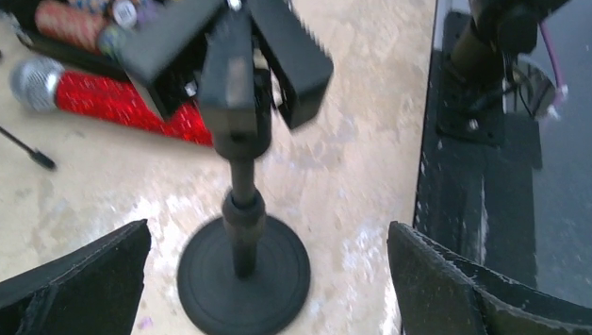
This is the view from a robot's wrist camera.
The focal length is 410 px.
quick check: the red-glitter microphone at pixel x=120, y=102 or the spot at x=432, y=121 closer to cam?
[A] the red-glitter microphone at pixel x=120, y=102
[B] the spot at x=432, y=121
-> A
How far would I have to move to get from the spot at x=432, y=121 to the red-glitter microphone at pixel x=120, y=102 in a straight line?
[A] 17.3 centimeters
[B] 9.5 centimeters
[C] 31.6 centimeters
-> C
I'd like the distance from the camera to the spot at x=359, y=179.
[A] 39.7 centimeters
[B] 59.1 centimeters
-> A
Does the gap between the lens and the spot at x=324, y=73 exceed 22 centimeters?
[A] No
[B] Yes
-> A
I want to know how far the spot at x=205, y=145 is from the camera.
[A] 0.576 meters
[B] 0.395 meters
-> B
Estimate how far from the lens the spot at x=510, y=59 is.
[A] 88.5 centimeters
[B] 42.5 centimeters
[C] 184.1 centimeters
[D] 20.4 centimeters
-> B
